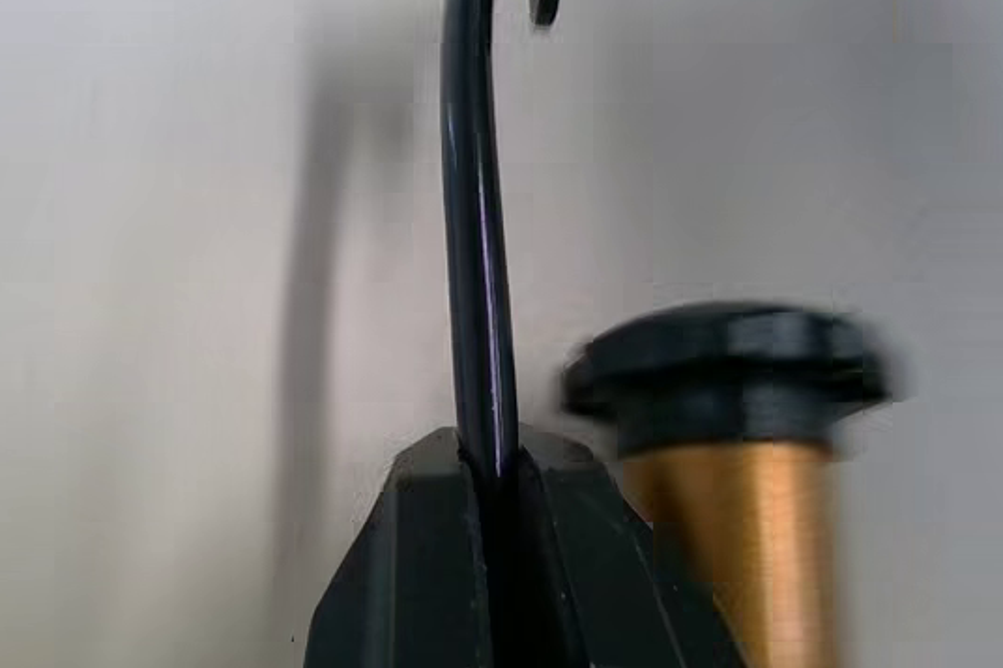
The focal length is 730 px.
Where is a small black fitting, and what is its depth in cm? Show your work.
Location: (698, 373)
Edge pixels: (563, 384), (886, 369)
Apparent size = √((886 − 563)² + (384 − 369)²) = 323 px
Physical size ≈ 4.5 cm
Distance = focal length × physical size ÷ apparent size = 730 × 4.5 ÷ 323 = 10.2 cm
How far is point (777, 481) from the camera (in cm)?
9.7
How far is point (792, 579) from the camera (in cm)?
9.4
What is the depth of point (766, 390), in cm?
9.9
